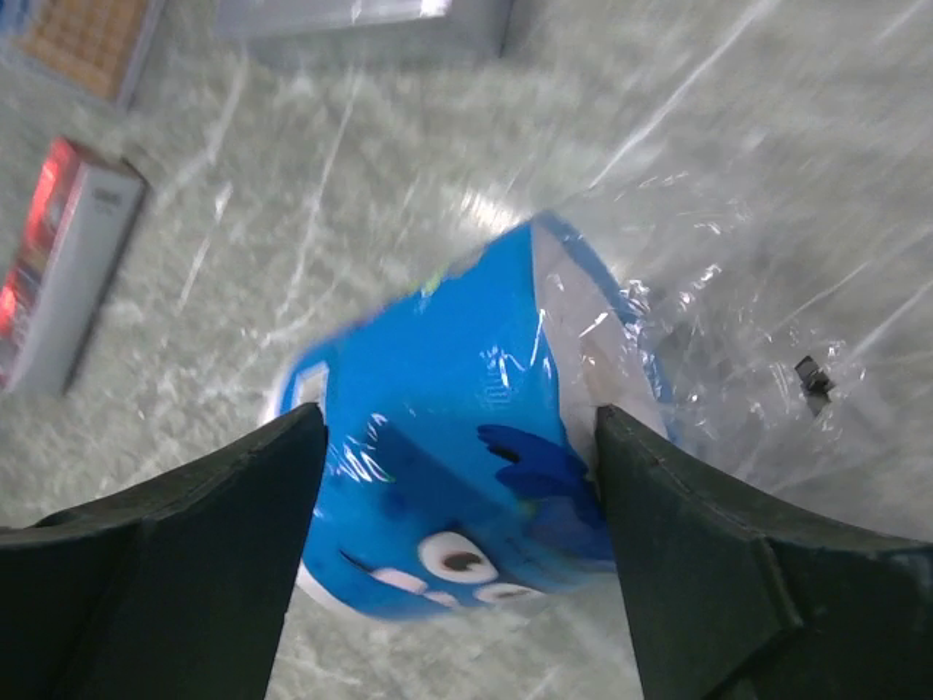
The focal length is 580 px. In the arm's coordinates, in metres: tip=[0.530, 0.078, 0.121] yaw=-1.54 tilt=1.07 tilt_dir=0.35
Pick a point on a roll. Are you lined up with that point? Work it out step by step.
Roll: pixel (452, 496)
Spot straight below the gripper: (456, 418)
Offset right in the image ≈ 0.002 m
Offset up in the image ≈ -0.019 m
Image right, in the arm's axes = (cos(yaw), sin(yaw)) = (cos(-1.54), sin(-1.54)) = (0.031, -1.000)
Image up, in the arm's axes = (-sin(yaw), cos(yaw)) = (1.000, 0.031)
Move = offset right × image right + offset up × image up = 0.002 × (0.031, -1.000) + (-0.019) × (1.000, 0.031) = (-0.019, -0.003) m
New position = tip + move = (0.530, 0.078) + (-0.019, -0.003) = (0.511, 0.075) m
Distance to move = √((-0.019)² + (-0.003)²) = 0.019 m
Lined up (within 0.02 m)? 0.019 < 0.02, so yes
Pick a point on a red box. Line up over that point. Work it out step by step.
Red box: pixel (66, 263)
Spot straight below the gripper: (456, 418)
Offset right in the image ≈ -0.380 m
Offset up in the image ≈ 0.105 m
Image right, in the arm's axes = (cos(yaw), sin(yaw)) = (cos(-1.54), sin(-1.54)) = (0.031, -1.000)
Image up, in the arm's axes = (-sin(yaw), cos(yaw)) = (1.000, 0.031)
Move = offset right × image right + offset up × image up = -0.380 × (0.031, -1.000) + 0.105 × (1.000, 0.031) = (0.093, 0.383) m
New position = tip + move = (0.530, 0.078) + (0.093, 0.383) = (0.623, 0.461) m
Distance to move = √(0.093² + 0.383²) = 0.394 m
Lined up before moving (within 0.02 m)? 0.394 ≥ 0.02, so no
